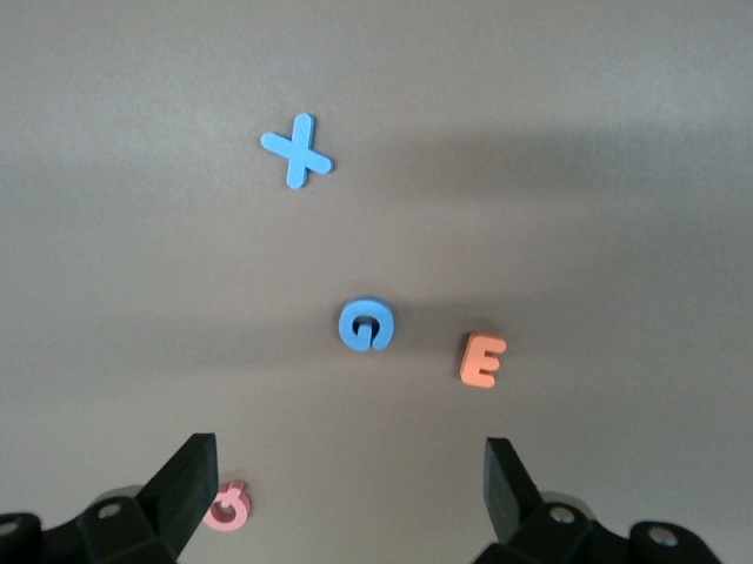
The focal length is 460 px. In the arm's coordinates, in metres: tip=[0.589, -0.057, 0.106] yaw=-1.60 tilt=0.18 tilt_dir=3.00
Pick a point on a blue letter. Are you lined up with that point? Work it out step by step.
Blue letter: at (367, 326)
Spot straight below the gripper: (366, 345)
Gap right in the picture ≈ 0.001 m
Gap up in the picture ≈ 0.012 m
Picture right, in the arm's axes = (cos(yaw), sin(yaw)) = (cos(-1.60), sin(-1.60)) = (-0.029, -1.000)
Picture up, in the arm's axes = (-sin(yaw), cos(yaw)) = (1.000, -0.029)
Move = gap right · picture right + gap up · picture up = 0.001 · (-0.029, -1.000) + 0.012 · (1.000, -0.029) = (0.012, -0.001) m
Target = tip + move = (0.589, -0.057) + (0.012, -0.001) = (0.601, -0.058) m
Distance to move = √(0.012² + (-0.001)²) = 0.012 m
Lined up (within 0.02 m)? 0.012 < 0.02, so yes
